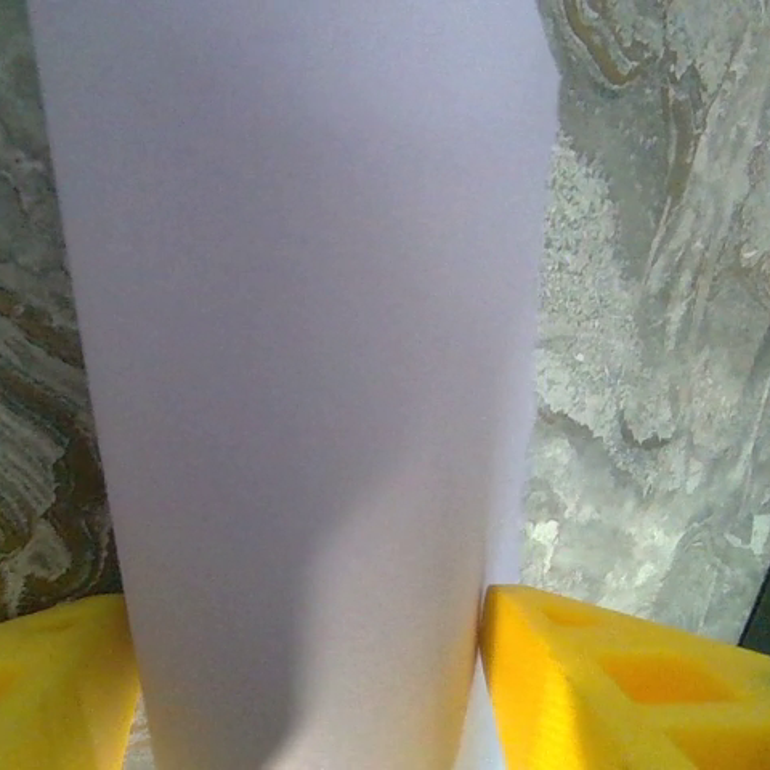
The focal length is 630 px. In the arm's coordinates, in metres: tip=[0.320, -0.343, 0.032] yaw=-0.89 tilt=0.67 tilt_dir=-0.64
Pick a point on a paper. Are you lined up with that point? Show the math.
Paper: at (303, 183)
Where the gripper would land if it went straight down: (303, 622)
Error right in the image ~ -0.002 m
Error up in the image ~ 0.062 m
Image right, in the arm's axes = (cos(yaw), sin(yaw)) = (cos(-0.89), sin(-0.89)) = (0.629, -0.777)
Image up, in the arm's axes = (-sin(yaw), cos(yaw)) = (0.777, 0.629)
Move = error right * image right + error up * image up = -0.002 * (0.629, -0.777) + 0.062 * (0.777, 0.629) = (0.047, 0.041) m
Goal = tip + move = (0.320, -0.343) + (0.047, 0.041) = (0.367, -0.302) m
Length of the move = sqrt(0.047**2 + 0.041**2) = 0.062 m
Lined up (within 0.02 m)? 0.062 >= 0.02, so no
